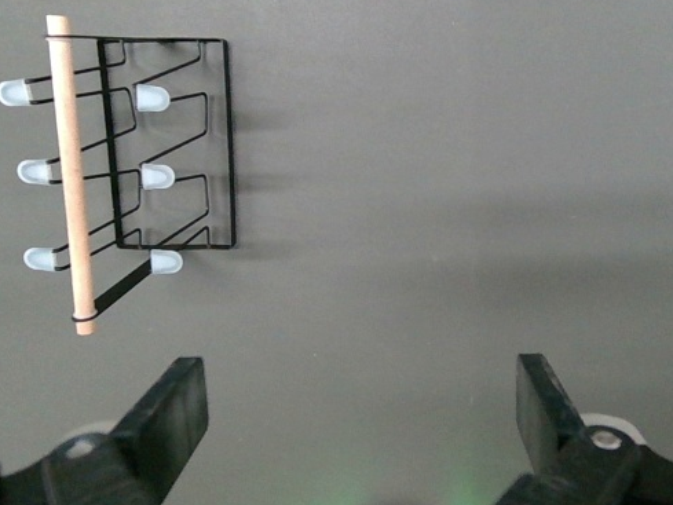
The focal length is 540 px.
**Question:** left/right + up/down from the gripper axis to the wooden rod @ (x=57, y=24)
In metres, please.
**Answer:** You'd move 0.231 metres left and 0.160 metres up.

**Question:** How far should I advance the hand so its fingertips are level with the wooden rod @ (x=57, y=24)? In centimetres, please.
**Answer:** 22.6 centimetres or so.

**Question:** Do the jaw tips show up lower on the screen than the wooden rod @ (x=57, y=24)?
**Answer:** Yes.

